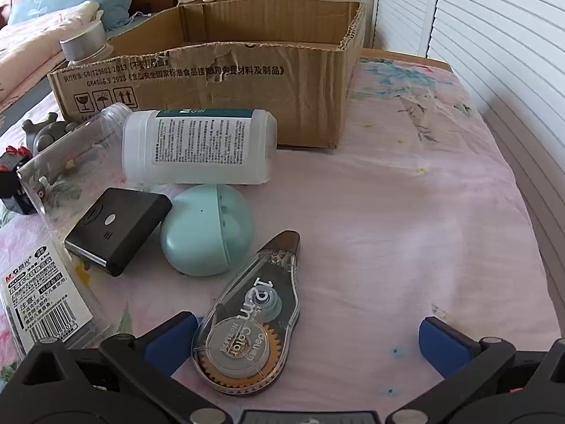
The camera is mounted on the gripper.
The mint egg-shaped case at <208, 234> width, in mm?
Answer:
I'd say 49 millimeters.
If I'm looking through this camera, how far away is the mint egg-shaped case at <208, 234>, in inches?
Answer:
6.4 inches.
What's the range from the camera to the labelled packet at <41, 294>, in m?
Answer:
Approximately 0.144 meters.
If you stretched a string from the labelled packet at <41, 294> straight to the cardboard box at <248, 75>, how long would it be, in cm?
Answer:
My estimate is 18.1 centimeters.
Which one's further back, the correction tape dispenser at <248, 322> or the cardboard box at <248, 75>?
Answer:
My answer is the cardboard box.
